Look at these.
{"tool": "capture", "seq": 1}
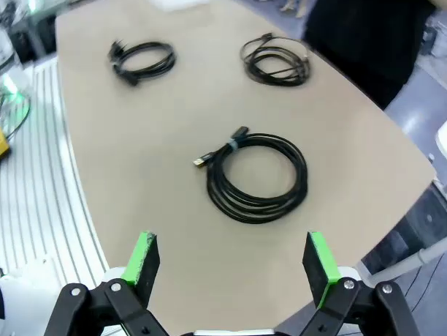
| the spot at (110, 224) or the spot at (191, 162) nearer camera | the spot at (110, 224) |
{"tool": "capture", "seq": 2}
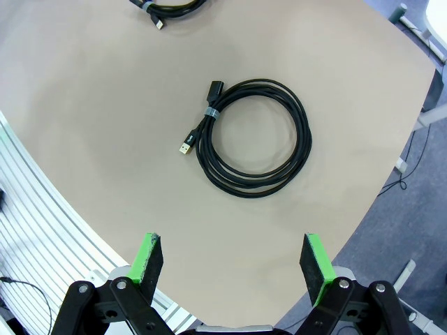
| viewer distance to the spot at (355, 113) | 328 millimeters |
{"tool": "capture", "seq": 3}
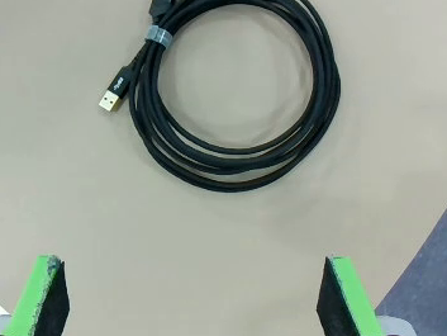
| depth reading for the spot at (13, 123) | 329 millimeters |
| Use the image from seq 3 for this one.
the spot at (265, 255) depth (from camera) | 334 millimeters |
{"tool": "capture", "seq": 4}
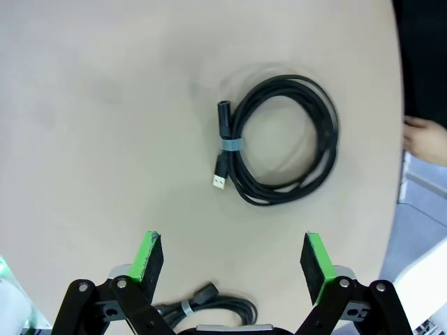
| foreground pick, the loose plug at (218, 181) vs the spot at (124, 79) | the spot at (124, 79) |
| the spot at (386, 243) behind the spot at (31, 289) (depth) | 121 millimeters |
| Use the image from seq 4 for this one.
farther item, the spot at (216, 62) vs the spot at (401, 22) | the spot at (401, 22) |
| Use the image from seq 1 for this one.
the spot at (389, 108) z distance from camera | 1898 millimeters |
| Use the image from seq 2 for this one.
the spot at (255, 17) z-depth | 346 millimeters |
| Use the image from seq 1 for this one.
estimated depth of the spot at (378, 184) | 401 millimeters |
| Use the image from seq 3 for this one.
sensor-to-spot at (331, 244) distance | 336 millimeters |
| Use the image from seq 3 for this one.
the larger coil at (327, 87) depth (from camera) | 323 millimeters |
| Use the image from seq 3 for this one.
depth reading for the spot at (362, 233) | 336 millimeters |
